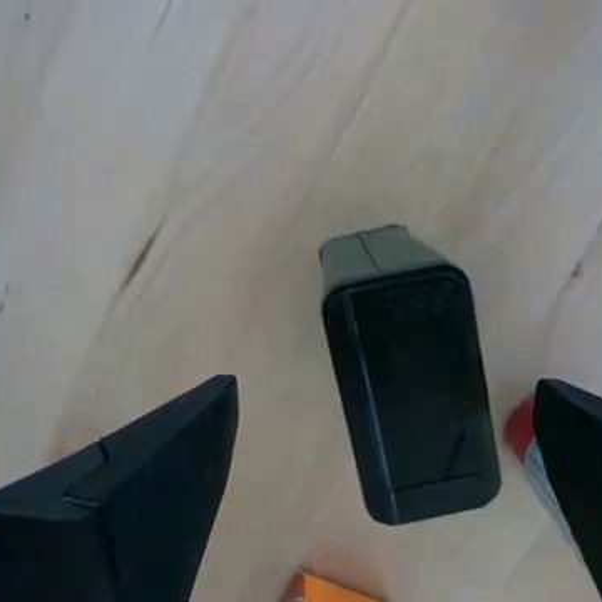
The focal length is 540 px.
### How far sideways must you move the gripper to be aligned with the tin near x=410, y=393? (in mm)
right 6

